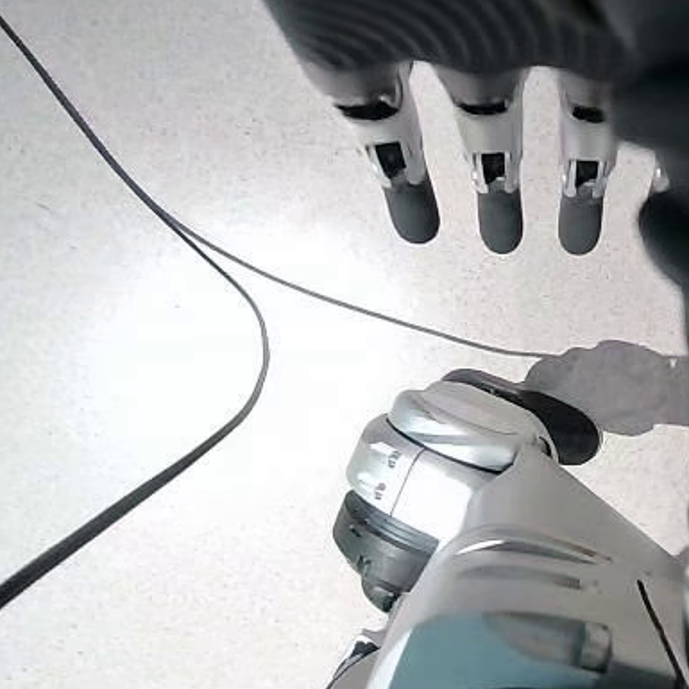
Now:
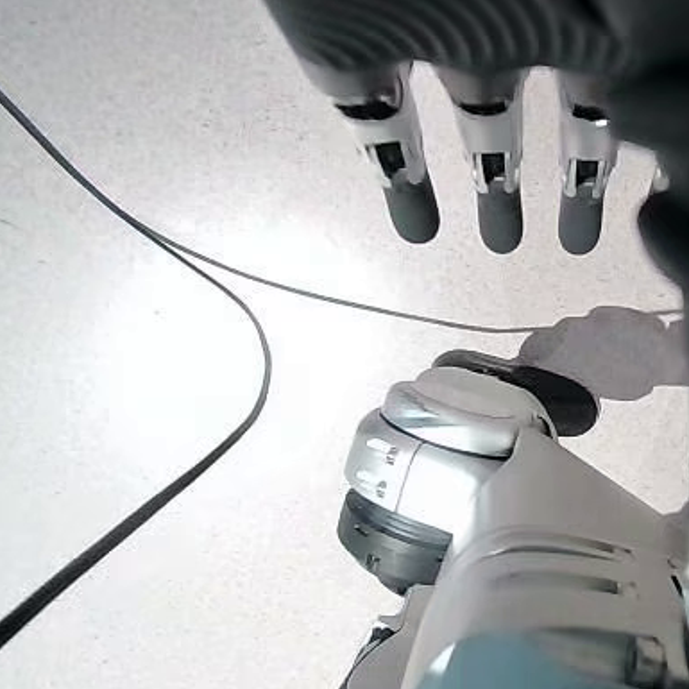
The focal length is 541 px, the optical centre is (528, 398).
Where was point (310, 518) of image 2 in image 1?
[303, 524]
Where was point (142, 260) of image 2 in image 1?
[169, 255]
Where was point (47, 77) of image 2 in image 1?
[101, 75]
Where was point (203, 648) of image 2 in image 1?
[179, 648]
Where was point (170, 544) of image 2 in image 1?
[161, 538]
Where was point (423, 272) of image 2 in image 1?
[440, 291]
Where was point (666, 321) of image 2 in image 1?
[673, 361]
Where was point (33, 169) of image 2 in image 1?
[76, 159]
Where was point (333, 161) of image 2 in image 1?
[365, 177]
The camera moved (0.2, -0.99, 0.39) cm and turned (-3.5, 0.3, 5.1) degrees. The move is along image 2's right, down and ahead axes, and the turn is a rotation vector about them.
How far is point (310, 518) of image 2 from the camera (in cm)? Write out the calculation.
Same point in image 1: (303, 524)
Lens distortion: small
Corrected for the turn = (303, 524) rotated by (3.5, -0.3, -5.1) degrees = (313, 509)
Parallax in y = 509 - 518 = -9 px, too small to triangulate
Depth ≈ 61.1 cm
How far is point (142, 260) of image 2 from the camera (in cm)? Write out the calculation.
Same point in image 1: (169, 255)
Lens distortion: small
Corrected for the turn = (169, 255) rotated by (3.5, -0.3, -5.1) degrees = (146, 252)
Parallax in y = 252 - 260 = -8 px, too small to triangulate
Depth ≈ 57.7 cm
